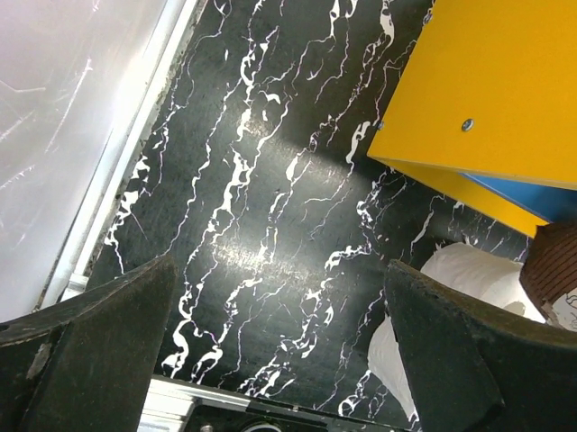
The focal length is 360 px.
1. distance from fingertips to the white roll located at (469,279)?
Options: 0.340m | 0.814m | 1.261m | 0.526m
0.340m
